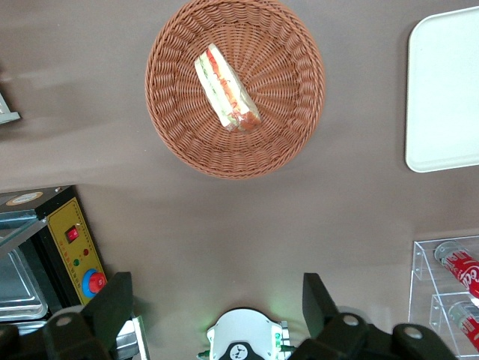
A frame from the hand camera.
A gripper closing on the sandwich at (x=224, y=88) needs an opening of about six centimetres.
The distance of the sandwich at (x=224, y=88) from the round reddish-brown wicker basket at (x=180, y=136) is about fourteen centimetres.
In this photo, of the yellow panel at (x=70, y=247) and the cream tray at (x=449, y=90), the one closer to the camera is the cream tray.
Between the sandwich at (x=224, y=88) and the round reddish-brown wicker basket at (x=180, y=136), the greater distance from the camera belongs to the round reddish-brown wicker basket.
